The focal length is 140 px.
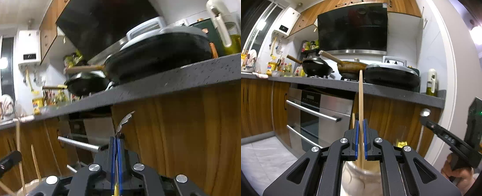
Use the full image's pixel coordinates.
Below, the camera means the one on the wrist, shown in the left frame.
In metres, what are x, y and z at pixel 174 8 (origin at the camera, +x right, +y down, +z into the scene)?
(0.373, -0.621, 0.722)

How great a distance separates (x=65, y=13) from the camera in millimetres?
998

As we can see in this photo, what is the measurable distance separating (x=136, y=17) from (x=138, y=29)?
568mm

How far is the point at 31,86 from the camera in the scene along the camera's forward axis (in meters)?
1.564

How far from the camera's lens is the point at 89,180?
66 millimetres

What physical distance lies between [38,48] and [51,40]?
20.86 inches

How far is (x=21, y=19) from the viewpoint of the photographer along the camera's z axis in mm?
1437

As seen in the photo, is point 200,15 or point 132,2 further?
point 132,2

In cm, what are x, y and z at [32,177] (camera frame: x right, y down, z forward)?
(-87.6, 78.5, 96.2)

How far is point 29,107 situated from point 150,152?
5.615ft

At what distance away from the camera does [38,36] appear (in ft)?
5.231

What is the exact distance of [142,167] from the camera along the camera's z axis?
7.7cm

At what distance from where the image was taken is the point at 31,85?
61.75 inches

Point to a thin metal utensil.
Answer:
(124, 120)

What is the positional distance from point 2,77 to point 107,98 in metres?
1.994

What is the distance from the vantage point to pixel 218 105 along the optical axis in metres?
0.212

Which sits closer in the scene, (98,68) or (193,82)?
(193,82)

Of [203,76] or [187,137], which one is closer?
[203,76]
